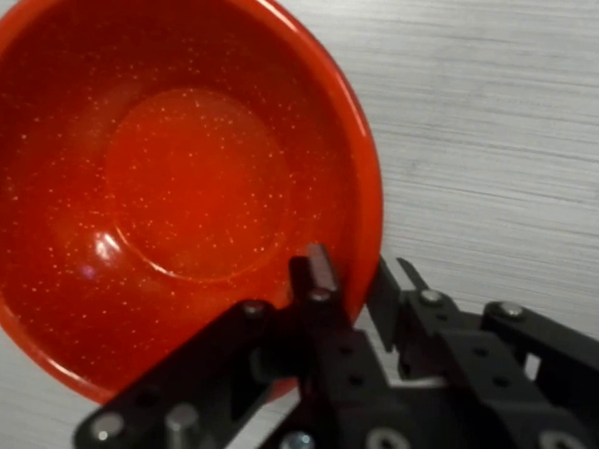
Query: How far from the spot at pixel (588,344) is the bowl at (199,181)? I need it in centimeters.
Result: My estimate is 15.0 centimeters.
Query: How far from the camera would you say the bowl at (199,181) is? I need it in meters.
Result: That's 0.201 meters.
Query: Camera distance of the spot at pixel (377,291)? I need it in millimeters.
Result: Maybe 156 millimeters.
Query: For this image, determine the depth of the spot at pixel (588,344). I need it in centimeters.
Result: 11.5 centimeters, roughly.
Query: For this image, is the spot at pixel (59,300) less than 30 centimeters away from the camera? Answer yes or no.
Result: yes
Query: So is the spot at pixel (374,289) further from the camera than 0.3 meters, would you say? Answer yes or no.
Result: no
